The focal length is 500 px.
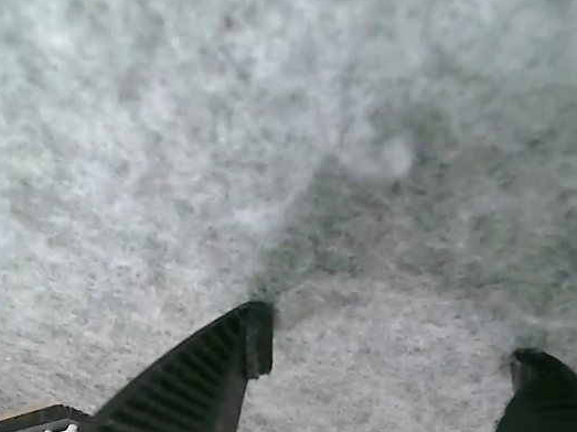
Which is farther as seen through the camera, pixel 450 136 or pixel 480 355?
pixel 480 355

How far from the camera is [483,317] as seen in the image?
0.117 m

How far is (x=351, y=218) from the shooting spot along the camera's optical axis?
0.343 feet

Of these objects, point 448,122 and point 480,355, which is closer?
point 448,122

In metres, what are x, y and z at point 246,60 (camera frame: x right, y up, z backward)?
(-0.007, 0.027, -0.087)

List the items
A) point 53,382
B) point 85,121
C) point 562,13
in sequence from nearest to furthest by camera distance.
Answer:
point 562,13 → point 85,121 → point 53,382

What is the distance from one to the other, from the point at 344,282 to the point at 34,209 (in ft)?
0.239

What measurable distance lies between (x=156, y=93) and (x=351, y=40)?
0.037 metres

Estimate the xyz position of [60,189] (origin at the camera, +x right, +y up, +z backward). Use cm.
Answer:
(-5.0, 0.6, -11.0)

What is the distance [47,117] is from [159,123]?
23mm

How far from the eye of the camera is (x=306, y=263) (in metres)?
0.115

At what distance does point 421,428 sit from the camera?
0.477 ft

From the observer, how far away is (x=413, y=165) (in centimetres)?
9.5

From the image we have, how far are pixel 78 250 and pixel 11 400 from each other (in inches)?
3.86

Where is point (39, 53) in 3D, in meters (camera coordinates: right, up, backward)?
(-0.045, 0.029, -0.090)

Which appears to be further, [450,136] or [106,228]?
[106,228]

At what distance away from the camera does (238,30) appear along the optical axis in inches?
3.29

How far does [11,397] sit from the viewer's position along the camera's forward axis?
0.589 ft

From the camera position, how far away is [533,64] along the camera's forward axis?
0.080 meters

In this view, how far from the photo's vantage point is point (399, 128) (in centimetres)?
9.1

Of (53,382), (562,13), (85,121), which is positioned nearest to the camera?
(562,13)
